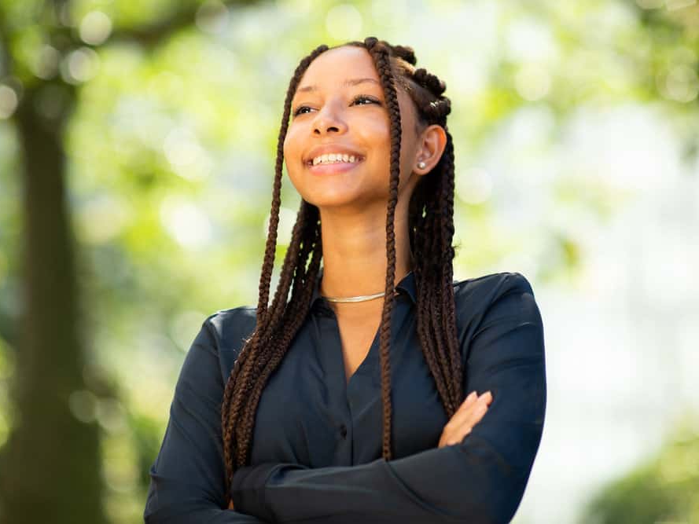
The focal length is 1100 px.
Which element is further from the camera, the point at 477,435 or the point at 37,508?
the point at 37,508

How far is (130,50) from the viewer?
383 inches

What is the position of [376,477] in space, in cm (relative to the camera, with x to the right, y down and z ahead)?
(6, 45, 230)

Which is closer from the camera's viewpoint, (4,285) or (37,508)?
(37,508)

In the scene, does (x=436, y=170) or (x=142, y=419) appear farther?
(x=142, y=419)

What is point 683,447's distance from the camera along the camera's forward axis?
11.1 meters

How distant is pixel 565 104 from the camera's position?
29.4 feet

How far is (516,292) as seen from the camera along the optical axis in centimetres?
259

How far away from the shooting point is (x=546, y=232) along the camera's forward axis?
8226 mm

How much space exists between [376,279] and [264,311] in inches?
11.5

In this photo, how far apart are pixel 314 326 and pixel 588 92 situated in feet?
22.2

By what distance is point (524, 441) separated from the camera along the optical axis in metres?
2.35

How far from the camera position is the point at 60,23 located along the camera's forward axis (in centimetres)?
775

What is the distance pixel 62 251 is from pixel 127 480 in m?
2.31

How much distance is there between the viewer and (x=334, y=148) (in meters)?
2.56

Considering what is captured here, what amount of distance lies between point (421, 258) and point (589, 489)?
424 inches

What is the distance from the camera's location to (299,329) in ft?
8.87

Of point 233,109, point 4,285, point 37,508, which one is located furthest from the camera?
point 4,285

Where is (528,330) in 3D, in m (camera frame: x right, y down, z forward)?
(0.41, 0.16, 2.51)

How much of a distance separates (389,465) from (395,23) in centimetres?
750

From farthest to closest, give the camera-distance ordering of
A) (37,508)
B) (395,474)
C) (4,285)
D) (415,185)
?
(4,285) > (37,508) > (415,185) > (395,474)

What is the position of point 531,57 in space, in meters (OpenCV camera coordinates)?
(1.52, -1.70, 9.15)

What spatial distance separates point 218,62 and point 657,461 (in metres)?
6.12
